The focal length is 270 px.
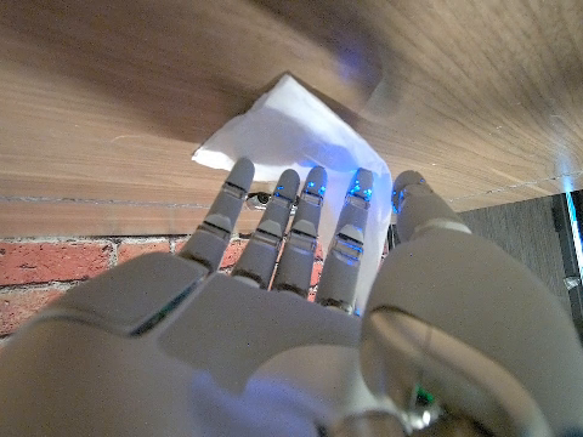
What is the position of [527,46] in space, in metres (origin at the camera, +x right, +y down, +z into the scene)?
(0.099, -0.067, 0.107)

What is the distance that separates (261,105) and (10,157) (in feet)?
0.534

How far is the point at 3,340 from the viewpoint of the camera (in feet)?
1.412

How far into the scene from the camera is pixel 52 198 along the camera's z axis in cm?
26.9

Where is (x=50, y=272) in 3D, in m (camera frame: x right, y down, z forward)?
(-0.387, 0.082, 0.469)

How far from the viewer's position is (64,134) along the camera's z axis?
0.512 ft

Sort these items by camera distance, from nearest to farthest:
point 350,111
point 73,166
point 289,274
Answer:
point 289,274
point 350,111
point 73,166

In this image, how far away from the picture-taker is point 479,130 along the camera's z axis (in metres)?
0.184

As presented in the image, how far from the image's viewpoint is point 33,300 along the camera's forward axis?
0.455 m

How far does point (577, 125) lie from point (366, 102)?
0.589 feet

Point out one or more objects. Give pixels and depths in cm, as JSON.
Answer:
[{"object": "tissue", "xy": [289, 115], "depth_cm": 13.3}]

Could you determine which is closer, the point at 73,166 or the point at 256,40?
the point at 256,40

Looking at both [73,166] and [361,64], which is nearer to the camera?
[361,64]

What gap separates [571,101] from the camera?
0.153 meters

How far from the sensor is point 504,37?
102mm

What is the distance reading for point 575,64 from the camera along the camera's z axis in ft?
0.392

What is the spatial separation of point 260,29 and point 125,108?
0.079m

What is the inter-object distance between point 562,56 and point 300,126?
122 mm
